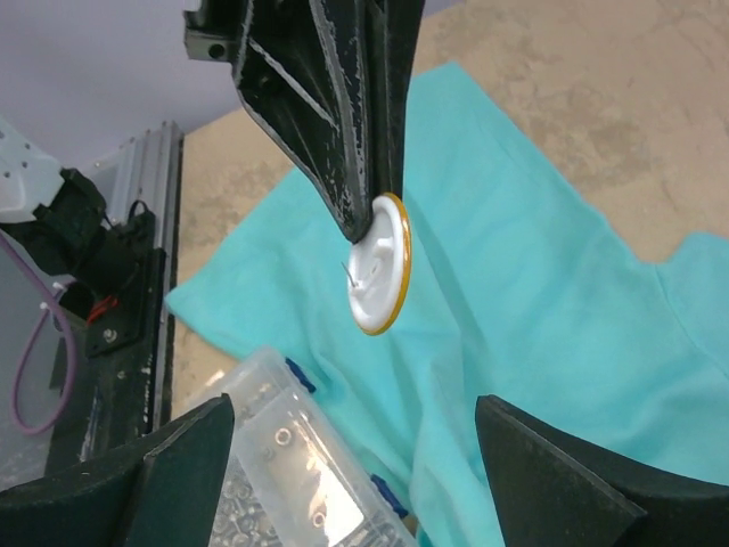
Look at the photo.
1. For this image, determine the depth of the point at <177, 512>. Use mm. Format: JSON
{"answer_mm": 97}
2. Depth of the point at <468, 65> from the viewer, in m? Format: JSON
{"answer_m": 0.583}
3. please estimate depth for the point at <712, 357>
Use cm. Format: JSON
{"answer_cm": 31.4}
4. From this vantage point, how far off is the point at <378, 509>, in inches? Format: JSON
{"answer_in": 11.8}
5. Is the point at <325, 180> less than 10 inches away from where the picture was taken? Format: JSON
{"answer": true}
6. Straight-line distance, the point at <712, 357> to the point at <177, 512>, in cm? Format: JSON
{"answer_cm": 33.8}
